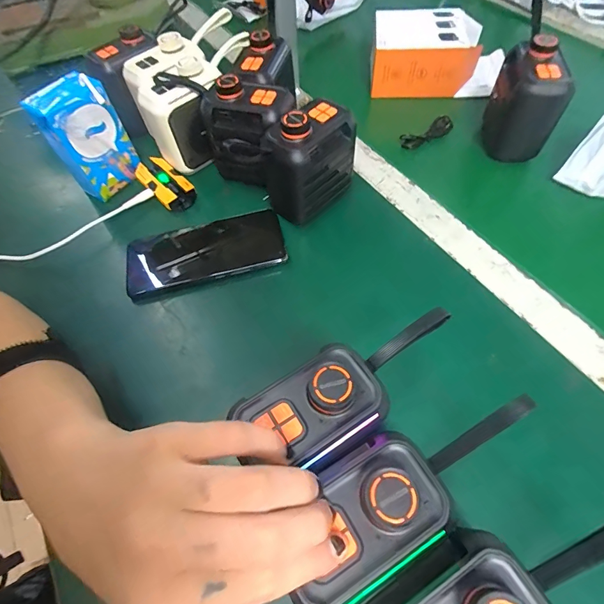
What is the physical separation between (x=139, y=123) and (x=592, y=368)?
1.822ft

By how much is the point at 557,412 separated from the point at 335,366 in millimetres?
203

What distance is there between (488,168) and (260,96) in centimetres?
31.8

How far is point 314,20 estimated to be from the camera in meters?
0.590

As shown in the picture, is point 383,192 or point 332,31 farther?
point 332,31

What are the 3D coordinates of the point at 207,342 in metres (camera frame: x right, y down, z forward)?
(-0.084, 0.036, 0.322)

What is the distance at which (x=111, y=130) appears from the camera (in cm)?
38.3

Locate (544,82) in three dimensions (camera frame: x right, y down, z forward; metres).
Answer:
(0.234, -0.212, 0.350)

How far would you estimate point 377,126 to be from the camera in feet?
1.643

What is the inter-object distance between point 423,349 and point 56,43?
0.737 meters

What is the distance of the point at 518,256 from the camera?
492mm

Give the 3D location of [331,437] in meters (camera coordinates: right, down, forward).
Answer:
(0.015, 0.070, 0.187)

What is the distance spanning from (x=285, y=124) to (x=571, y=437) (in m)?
0.332

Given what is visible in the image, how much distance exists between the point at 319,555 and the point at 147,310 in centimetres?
27.0

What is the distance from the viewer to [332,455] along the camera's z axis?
188 mm

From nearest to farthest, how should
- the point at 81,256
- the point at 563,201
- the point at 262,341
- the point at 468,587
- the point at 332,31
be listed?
the point at 468,587
the point at 262,341
the point at 81,256
the point at 563,201
the point at 332,31

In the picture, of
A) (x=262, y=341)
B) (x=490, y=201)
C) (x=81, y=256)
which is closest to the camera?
(x=262, y=341)

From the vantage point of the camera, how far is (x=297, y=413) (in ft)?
0.637

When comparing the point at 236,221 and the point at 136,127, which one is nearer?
the point at 236,221

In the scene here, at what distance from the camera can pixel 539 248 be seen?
1.552ft

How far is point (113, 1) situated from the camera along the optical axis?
0.611m

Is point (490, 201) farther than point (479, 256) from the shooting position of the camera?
Yes

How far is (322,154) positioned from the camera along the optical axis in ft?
1.072
